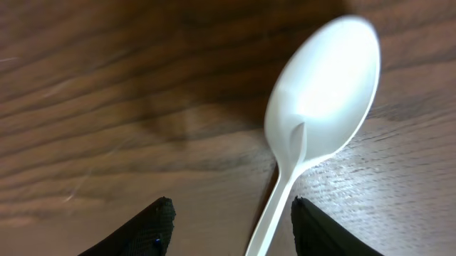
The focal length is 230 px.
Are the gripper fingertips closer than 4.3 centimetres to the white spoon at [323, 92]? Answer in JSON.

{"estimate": false}

